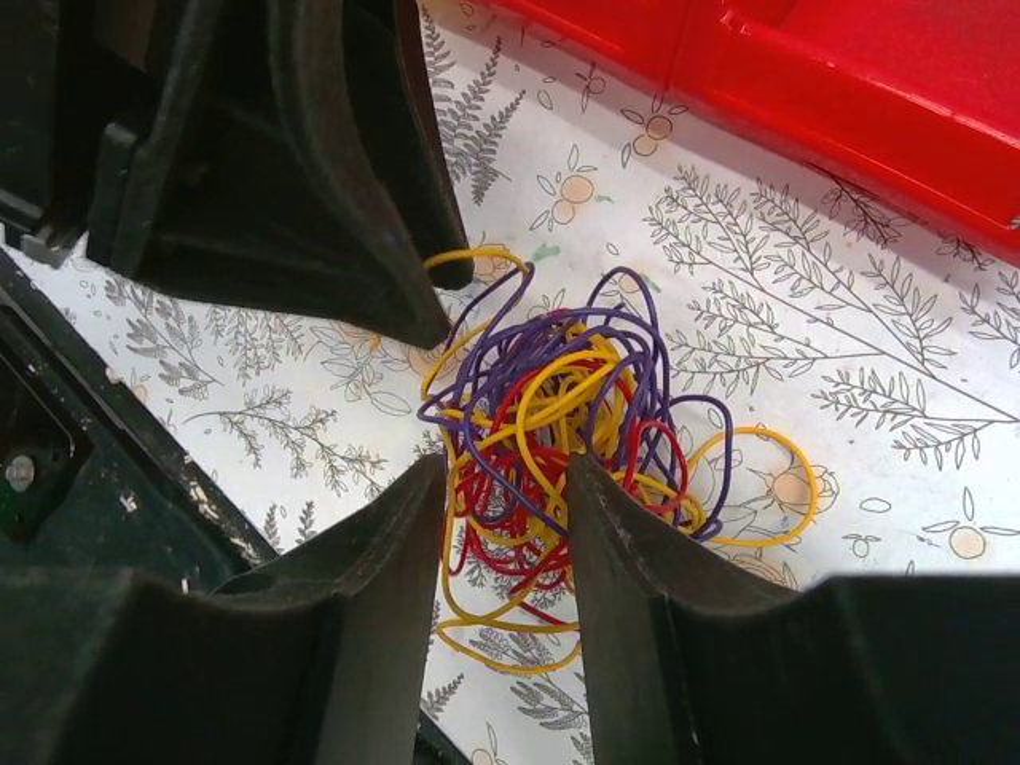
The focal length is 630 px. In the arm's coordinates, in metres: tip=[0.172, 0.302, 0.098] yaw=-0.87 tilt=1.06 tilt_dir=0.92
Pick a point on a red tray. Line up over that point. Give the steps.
Red tray: at (894, 94)
Going straight down, the gripper lands at: (531, 471)
Error right in the picture: about 0.095 m
Error up in the picture: about 0.098 m
Picture right, in the arm's axes = (cos(yaw), sin(yaw)) = (cos(-0.87), sin(-0.87)) = (0.645, -0.764)
Picture up, in the arm's axes = (-sin(yaw), cos(yaw)) = (0.764, 0.645)
Move = error right * picture right + error up * picture up = 0.095 * (0.645, -0.764) + 0.098 * (0.764, 0.645) = (0.136, -0.009) m
Target = tip + move = (0.172, 0.302) + (0.136, -0.009) = (0.308, 0.293) m
Distance to move = sqrt(0.136^2 + (-0.009)^2) = 0.136 m
Lined up already (within 0.02 m)? 0.136 >= 0.02, so no
